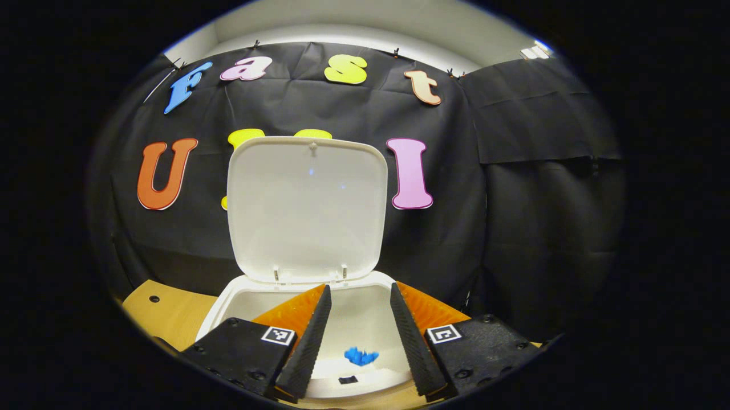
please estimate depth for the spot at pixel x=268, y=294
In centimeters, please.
Around 17.5 cm
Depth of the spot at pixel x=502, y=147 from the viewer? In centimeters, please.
Around 66.6 cm
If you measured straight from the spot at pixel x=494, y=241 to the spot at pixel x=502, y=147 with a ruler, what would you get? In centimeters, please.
Around 53.3 cm
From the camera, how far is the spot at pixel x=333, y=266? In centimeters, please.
Around 21.7 cm
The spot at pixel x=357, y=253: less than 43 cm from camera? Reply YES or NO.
YES
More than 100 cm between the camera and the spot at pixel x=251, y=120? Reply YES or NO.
NO
